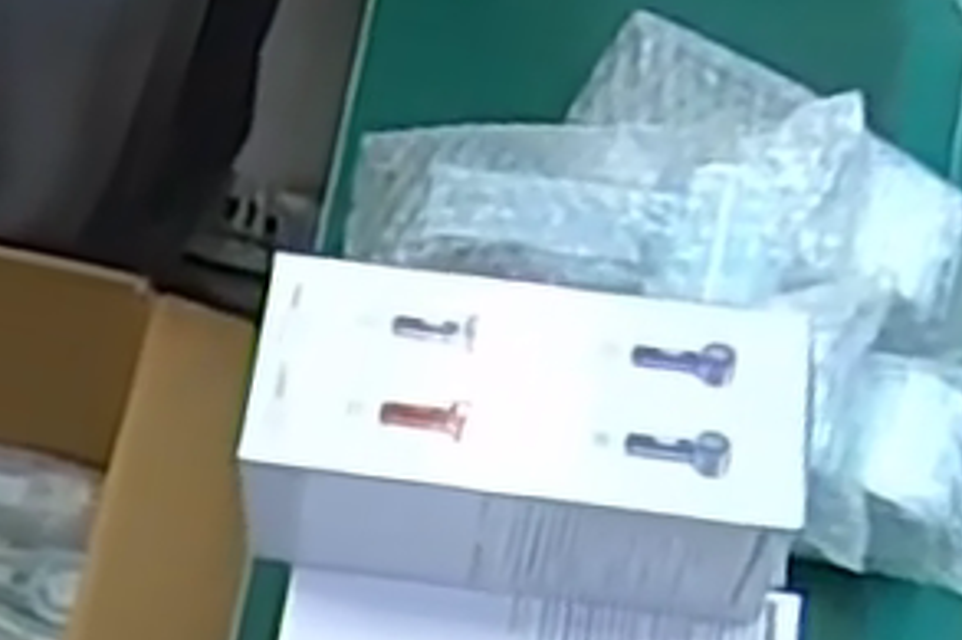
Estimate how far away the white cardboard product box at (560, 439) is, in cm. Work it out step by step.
Opposite edges: (242, 413), (806, 475)
Physical span ≈ 17.4 cm
Span in the image = √((806 − 242)² + (475 − 413)²) = 567 px
Focal length ≈ 1930 px
Distance from the camera = focal length × physical span ÷ span in the image = 1930 × 17.4 ÷ 567 = 59.2 cm
